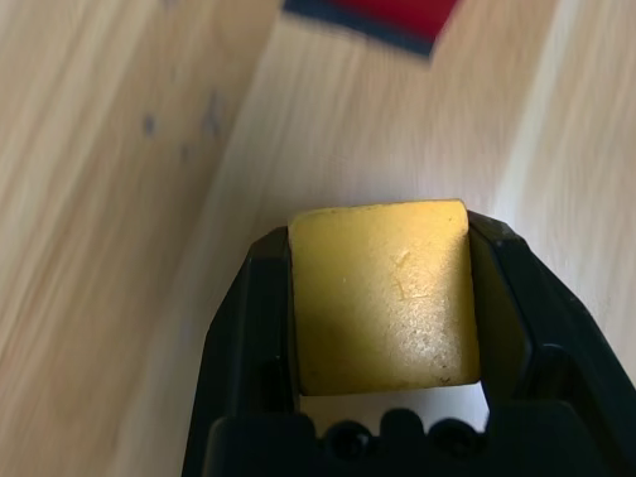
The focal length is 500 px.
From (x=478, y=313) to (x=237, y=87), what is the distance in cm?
9.5

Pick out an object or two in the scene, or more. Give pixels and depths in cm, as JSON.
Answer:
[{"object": "yellow block", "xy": [381, 295], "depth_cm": 10.6}]

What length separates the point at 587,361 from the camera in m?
0.08

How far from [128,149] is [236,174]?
3.4cm

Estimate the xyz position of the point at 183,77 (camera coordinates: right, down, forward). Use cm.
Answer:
(-4.1, -4.9, 14.9)

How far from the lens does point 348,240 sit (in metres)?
0.11

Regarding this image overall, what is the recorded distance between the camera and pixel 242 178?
5.78 inches

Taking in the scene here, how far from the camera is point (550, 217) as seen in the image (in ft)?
0.48

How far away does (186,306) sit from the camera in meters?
0.14

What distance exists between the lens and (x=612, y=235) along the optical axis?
0.478ft

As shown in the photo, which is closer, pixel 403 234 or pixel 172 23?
pixel 403 234

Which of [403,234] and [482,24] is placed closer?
[403,234]

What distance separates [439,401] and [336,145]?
0.08m

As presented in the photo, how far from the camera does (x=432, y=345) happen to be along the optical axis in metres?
0.10

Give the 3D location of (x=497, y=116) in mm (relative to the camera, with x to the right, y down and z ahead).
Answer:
(54, -37, 149)

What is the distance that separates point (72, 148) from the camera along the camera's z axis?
0.15m

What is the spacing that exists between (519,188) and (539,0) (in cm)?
6.0
